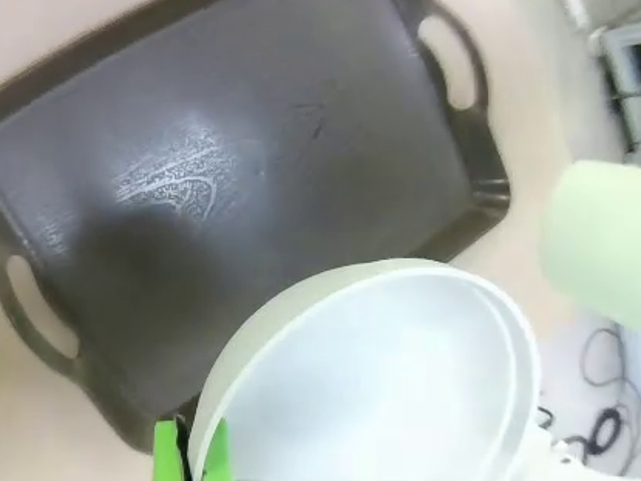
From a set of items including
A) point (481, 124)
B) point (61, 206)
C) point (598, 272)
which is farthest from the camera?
point (481, 124)

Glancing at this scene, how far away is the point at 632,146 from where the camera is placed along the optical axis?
186.4cm

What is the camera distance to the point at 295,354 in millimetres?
156

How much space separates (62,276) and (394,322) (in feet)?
0.937

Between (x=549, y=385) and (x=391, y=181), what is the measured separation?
171.1cm

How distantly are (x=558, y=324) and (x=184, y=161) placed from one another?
0.435 m

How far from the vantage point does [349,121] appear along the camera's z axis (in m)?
0.441

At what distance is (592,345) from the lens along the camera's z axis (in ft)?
6.421

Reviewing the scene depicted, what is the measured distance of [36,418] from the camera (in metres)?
0.369

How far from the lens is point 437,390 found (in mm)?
173

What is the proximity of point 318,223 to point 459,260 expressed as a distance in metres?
0.152

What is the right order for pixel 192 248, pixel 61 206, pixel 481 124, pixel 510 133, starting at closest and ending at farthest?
pixel 61 206 → pixel 192 248 → pixel 481 124 → pixel 510 133

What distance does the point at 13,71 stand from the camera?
33.1 centimetres

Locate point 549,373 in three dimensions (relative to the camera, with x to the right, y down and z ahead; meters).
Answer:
(0.831, 0.461, 1.869)

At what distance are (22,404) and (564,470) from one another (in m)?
0.560

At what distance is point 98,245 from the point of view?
372 mm

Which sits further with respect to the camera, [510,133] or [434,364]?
[510,133]

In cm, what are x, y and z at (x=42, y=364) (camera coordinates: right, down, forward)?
(-20.2, 9.1, 36.8)

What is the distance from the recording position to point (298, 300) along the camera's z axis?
0.133 meters

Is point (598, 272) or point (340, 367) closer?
point (340, 367)

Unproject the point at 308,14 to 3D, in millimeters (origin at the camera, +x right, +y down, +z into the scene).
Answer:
(-6, -177, 417)

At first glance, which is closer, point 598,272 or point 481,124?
point 598,272

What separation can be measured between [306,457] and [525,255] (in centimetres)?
43.9
